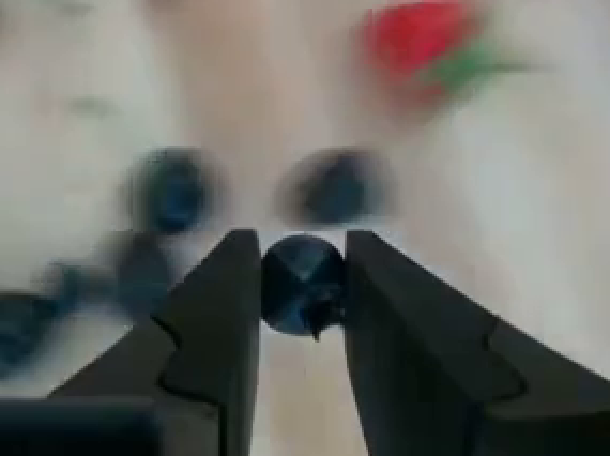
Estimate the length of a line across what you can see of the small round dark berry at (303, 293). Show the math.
Physical span ≈ 1.5 cm
Opposite edges: (303, 236), (303, 335)
Apparent span = 335 − 236 = 99 px
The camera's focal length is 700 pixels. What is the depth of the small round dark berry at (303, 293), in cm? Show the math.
Depth = focal length × physical span ÷ apparent span = 700 × 1.5 ÷ 99 = 10.6 cm
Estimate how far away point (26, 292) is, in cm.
18.1
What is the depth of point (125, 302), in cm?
18.2
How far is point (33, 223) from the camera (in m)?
0.20
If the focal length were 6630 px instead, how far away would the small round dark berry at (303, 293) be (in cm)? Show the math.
Depth = focal length × physical span ÷ apparent span = 6630 × 1.5 ÷ 99 = 100.5 cm
